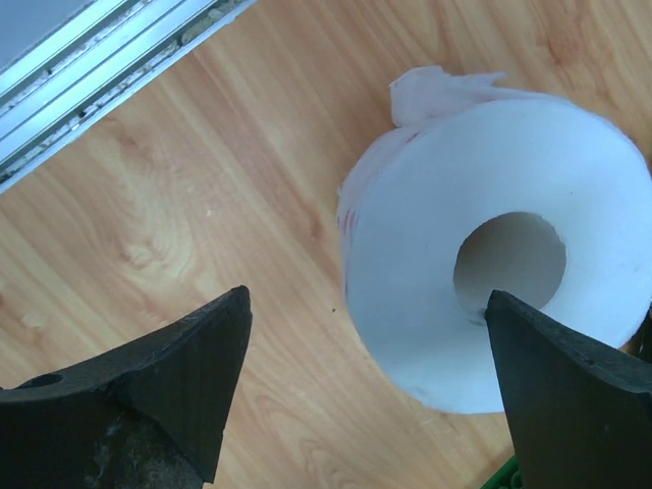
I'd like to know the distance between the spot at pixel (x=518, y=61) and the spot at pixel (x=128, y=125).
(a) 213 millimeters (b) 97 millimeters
a
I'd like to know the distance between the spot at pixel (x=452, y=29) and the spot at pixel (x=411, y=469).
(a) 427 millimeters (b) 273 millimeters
b
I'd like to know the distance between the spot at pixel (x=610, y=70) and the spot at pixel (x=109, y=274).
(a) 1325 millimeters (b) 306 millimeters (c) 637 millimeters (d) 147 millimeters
b
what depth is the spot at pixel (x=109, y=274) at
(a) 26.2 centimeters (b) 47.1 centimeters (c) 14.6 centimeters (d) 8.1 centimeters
a
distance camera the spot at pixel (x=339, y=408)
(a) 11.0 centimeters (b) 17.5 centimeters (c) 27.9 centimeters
c
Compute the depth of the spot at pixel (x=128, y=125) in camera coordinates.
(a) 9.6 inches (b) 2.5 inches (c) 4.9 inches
a
